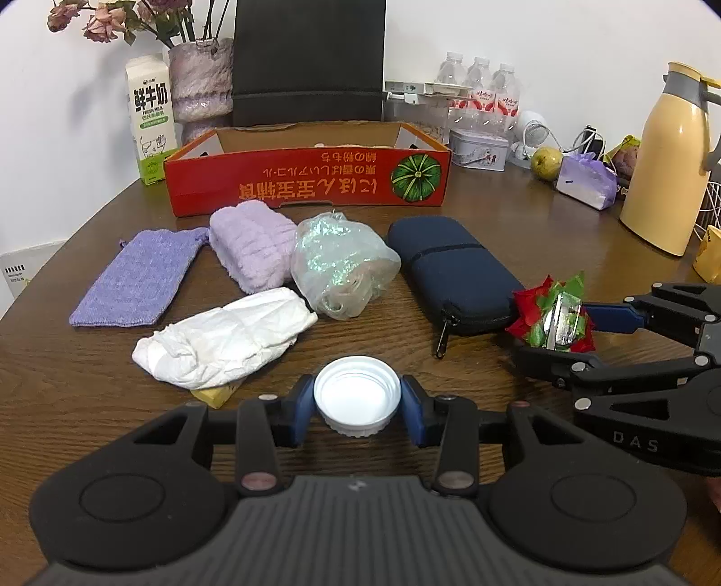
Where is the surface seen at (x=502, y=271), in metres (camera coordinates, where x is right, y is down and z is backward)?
(0.102, -0.021, -0.224)

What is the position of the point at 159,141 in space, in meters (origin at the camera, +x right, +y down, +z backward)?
(-0.331, -0.264, -0.442)

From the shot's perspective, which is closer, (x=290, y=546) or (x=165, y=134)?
(x=290, y=546)

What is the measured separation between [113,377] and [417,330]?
0.198 meters

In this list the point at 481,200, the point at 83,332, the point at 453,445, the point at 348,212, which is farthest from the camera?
the point at 481,200

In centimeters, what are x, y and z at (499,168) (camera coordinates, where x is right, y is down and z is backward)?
(26.5, -24.9, -56.3)

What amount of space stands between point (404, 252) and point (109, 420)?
0.232 m

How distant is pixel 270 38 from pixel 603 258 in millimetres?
575

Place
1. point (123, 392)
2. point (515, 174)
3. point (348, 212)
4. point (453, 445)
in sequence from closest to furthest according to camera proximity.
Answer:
1. point (453, 445)
2. point (123, 392)
3. point (348, 212)
4. point (515, 174)

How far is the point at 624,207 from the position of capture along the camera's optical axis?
0.418 m

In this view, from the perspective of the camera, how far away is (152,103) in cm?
39.8

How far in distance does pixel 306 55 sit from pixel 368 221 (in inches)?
13.43

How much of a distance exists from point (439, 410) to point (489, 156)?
0.573m

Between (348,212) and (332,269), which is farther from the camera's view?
(348,212)

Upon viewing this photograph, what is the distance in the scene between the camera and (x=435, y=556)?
0.130 ft

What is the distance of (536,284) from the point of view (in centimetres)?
26.3

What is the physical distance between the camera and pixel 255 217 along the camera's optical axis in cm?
24.0

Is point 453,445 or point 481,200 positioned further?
point 481,200

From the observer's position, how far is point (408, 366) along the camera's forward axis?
0.187 metres

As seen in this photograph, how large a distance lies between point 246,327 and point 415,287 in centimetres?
12.7

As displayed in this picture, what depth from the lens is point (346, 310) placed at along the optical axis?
0.676 feet

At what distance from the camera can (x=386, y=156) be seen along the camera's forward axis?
0.335 metres

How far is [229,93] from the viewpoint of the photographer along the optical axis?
1.518 feet
